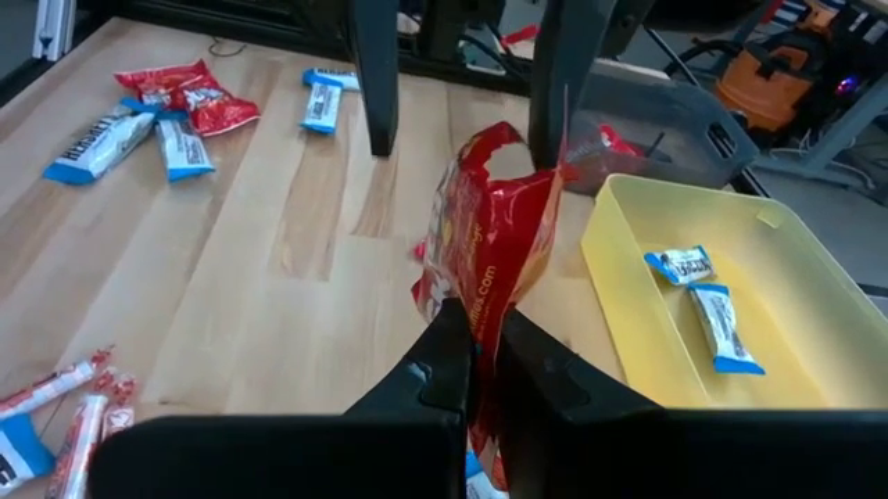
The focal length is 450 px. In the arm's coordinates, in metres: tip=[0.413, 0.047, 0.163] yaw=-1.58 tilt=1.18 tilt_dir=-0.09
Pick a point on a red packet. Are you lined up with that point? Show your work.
Red packet: at (479, 283)
Spot straight below the gripper: (485, 324)
Error right in the picture ≈ -0.008 m
Error up in the picture ≈ -0.006 m, ignoring height (the point only appears above the landing spot because of the viewpoint)
Picture right, in the arm's axes = (cos(yaw), sin(yaw)) = (cos(-1.58), sin(-1.58)) = (-0.009, -1.000)
Picture up, in the arm's axes = (-sin(yaw), cos(yaw)) = (1.000, -0.009)
Move = error right × picture right + error up × picture up = -0.008 × (-0.009, -1.000) + (-0.006) × (1.000, -0.009) = (-0.006, 0.008) m
Goal = tip + move = (0.413, 0.047) + (-0.006, 0.008) = (0.407, 0.055) m
Distance to move = √((-0.006)² + 0.008²) = 0.010 m
Lined up (within 0.02 m)? 0.010 < 0.02, so yes
